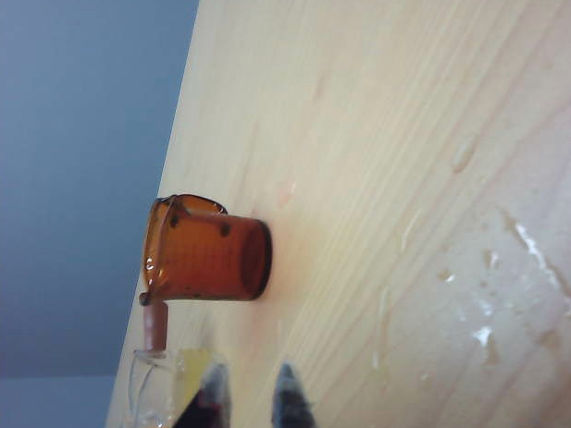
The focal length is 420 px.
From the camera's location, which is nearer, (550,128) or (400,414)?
(550,128)

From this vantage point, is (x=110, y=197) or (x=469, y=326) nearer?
(x=469, y=326)

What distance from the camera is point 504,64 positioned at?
0.111m

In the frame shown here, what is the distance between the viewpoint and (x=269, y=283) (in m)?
0.234

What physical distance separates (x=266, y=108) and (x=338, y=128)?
0.337 feet

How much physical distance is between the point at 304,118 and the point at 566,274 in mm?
153

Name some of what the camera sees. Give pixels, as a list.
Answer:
- amber beaker (209, 248)

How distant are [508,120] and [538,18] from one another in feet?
0.083

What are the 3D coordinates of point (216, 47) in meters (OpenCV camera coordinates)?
(-0.072, -0.174, 0.440)

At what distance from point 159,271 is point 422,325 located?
0.132 meters

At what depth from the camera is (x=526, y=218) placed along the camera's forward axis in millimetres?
100

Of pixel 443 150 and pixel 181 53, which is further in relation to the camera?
pixel 181 53

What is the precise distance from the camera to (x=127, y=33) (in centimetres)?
56.6

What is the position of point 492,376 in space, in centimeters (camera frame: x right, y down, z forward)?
(5.1, 4.0, 10.3)

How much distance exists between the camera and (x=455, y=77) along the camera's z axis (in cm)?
12.6

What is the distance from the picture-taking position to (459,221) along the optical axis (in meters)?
0.118

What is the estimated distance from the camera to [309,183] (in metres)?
0.206

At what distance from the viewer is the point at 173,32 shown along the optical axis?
58.1cm
